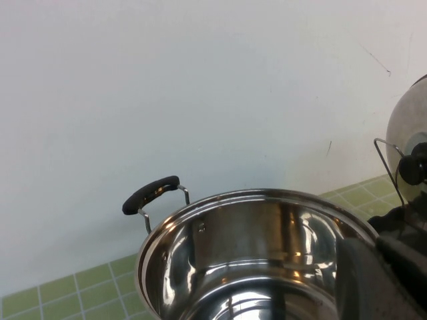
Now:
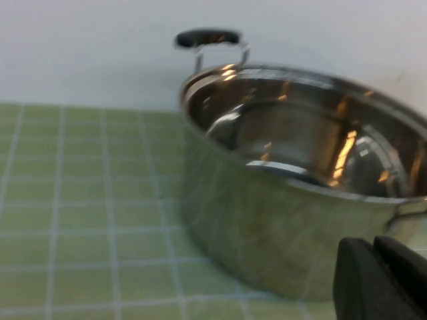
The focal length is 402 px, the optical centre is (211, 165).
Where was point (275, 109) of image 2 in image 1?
[221, 228]
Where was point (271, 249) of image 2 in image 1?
out of view
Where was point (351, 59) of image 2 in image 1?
[276, 148]
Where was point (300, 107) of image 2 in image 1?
[243, 221]
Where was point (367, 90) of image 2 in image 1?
[292, 193]
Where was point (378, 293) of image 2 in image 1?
on the gripper
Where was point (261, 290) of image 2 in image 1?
out of view
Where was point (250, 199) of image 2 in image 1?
out of view
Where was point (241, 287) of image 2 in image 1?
out of view
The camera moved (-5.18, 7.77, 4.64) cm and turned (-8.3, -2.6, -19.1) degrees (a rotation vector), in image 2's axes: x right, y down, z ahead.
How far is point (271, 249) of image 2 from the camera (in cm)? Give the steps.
In image 1: out of view, so can't triangulate
Estimated depth ≈ 31.8 cm
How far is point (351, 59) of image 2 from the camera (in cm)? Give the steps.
In image 1: (276, 148)
Lens distortion: small
Corrected for the turn = (276, 148) rotated by (8.3, 2.6, 19.1) degrees = (307, 116)
Disparity in y = 116 - 59 = 57 px
Pixels from centre = 116 - 165 = -49 px
Depth = (focal length × move down - pixels from centre × move ahead) / disparity = (402 × 7.77 - (-49) × 4.64) / 57 = (3123.54 - (-227.36)) / 57 = 3350.9 / 57 = 58.8 cm
